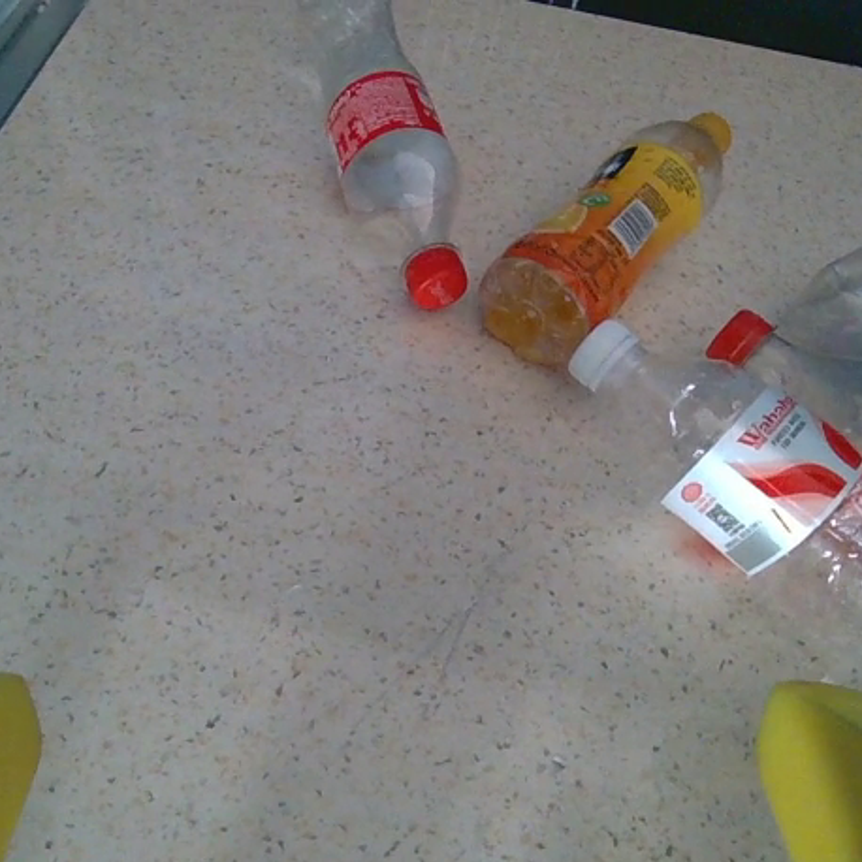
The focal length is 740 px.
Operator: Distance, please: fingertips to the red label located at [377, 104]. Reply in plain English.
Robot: About 0.363 m straight-line.
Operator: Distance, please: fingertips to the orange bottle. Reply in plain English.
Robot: About 0.273 m straight-line.
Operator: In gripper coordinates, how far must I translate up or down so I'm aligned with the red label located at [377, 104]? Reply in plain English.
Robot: You'd move 0.061 m up.
